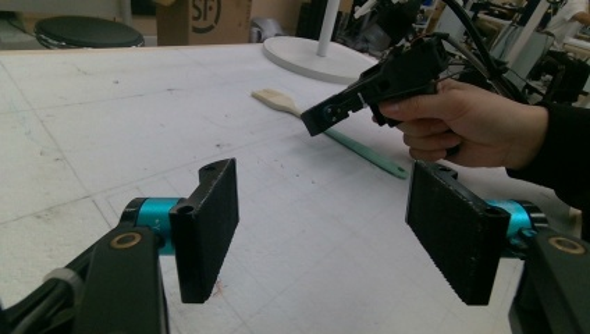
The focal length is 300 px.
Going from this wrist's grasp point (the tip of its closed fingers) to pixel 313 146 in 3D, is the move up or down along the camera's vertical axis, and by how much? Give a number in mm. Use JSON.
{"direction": "up", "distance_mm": 27}

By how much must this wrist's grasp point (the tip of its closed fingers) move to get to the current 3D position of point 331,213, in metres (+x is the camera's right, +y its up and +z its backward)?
(0.018, -0.028, -0.113)

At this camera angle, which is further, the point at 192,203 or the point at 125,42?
the point at 125,42

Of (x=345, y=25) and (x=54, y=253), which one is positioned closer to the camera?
(x=54, y=253)

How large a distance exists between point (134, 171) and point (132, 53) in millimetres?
253

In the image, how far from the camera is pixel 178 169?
23.1 centimetres

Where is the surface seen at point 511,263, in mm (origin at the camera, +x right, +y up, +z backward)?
(162, -73, -225)

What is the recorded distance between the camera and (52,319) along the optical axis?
5.6 centimetres

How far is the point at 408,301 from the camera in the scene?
17.9 centimetres

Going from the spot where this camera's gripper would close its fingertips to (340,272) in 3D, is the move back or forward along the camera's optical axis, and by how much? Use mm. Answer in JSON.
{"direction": "forward", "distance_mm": 72}

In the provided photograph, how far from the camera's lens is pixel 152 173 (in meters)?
0.221

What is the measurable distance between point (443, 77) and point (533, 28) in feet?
11.019

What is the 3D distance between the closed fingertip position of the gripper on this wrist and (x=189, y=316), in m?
0.095

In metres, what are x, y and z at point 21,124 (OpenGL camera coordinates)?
(-0.214, 0.033, -0.234)

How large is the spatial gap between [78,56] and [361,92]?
1.096 ft

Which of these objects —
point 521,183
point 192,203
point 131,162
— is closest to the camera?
point 192,203

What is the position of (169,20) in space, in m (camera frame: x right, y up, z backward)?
(-0.696, 0.808, -1.654)

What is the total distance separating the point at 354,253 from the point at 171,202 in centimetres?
14.7

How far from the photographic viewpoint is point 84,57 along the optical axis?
0.353 meters

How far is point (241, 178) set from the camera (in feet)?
0.779

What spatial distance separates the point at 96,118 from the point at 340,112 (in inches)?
8.38

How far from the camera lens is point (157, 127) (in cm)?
27.0

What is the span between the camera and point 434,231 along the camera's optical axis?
0.088 m

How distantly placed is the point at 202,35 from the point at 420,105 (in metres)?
1.711

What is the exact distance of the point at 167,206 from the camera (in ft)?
0.259

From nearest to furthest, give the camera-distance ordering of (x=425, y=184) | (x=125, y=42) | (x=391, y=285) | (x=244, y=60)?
(x=425, y=184) → (x=391, y=285) → (x=244, y=60) → (x=125, y=42)

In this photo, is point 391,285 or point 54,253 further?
point 391,285
